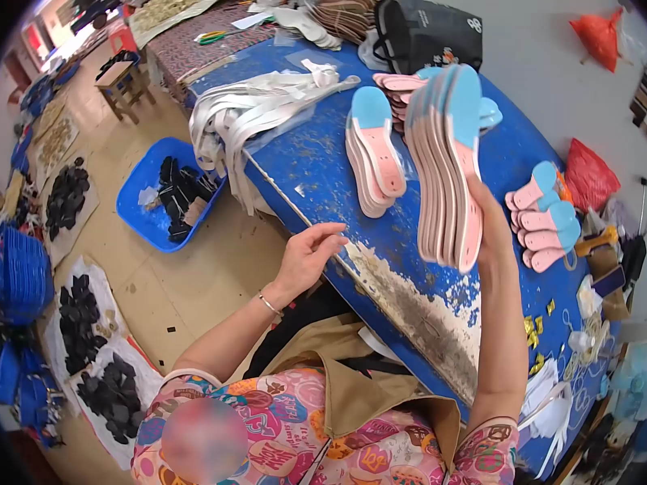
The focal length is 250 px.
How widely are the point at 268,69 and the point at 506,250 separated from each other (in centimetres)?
74.1

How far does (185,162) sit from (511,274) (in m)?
1.479

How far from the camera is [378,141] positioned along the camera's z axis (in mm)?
433

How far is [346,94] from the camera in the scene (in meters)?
0.568

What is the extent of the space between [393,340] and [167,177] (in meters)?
1.303

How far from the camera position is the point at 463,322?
432 millimetres

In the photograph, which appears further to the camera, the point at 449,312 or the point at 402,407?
the point at 449,312

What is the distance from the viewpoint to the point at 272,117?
1.656 feet

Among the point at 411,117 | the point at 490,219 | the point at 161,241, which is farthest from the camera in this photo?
the point at 161,241

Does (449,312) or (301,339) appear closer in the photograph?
(449,312)

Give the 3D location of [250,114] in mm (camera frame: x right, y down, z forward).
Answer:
(-170, -289, 493)

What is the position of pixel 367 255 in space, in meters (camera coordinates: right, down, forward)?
(0.083, 0.024, 0.457)

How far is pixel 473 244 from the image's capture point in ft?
0.837

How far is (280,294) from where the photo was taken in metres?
0.340

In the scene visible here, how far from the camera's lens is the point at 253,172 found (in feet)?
1.757

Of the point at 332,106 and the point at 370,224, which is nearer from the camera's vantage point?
the point at 370,224

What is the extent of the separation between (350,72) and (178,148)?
1080 mm

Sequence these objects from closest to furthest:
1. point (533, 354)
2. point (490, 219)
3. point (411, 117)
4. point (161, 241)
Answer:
point (490, 219) < point (411, 117) < point (533, 354) < point (161, 241)

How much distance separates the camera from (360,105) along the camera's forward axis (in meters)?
0.428

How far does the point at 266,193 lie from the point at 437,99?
1.436 feet

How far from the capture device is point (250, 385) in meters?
0.229

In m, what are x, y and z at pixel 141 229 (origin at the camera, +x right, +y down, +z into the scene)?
(-0.965, -0.067, 1.053)

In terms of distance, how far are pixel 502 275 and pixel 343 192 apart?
0.335 m
